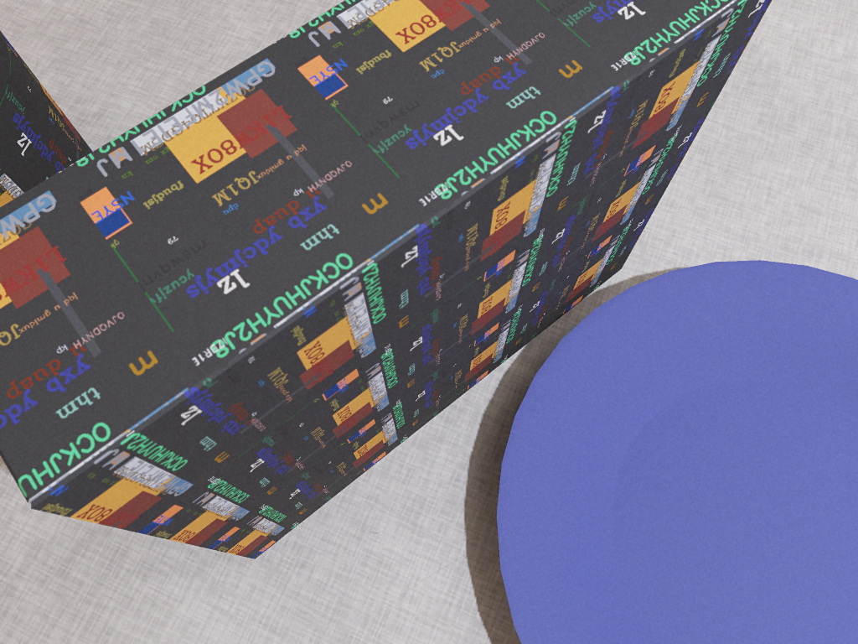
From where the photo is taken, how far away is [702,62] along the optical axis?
0.179m

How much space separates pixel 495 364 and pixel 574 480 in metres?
0.057

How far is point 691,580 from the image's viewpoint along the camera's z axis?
27.0 centimetres

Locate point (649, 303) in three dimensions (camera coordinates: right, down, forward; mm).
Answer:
(92, -8, 294)

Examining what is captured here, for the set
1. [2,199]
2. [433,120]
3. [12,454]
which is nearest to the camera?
[12,454]

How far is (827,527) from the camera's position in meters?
0.276

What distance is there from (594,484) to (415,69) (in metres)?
0.185

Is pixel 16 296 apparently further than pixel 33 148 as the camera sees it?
No

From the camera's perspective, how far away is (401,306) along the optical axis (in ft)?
0.556

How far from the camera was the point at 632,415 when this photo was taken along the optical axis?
0.291m

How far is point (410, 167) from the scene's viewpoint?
14.8 centimetres

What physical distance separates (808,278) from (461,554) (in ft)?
0.603

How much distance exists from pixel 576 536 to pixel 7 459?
0.204 metres

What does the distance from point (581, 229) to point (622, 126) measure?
0.052m

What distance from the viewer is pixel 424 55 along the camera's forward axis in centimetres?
15.9

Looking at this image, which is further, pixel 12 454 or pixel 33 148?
pixel 33 148

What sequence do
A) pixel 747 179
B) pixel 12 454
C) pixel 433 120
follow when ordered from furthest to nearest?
pixel 747 179, pixel 433 120, pixel 12 454

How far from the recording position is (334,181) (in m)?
0.147

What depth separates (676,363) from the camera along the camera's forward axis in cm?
29.7

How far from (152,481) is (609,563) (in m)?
0.186

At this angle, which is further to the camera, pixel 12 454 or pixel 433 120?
pixel 433 120

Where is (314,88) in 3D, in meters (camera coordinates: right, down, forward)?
(-0.025, -0.052, 0.156)

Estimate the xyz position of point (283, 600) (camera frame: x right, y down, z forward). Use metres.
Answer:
(-0.056, 0.108, 0.272)
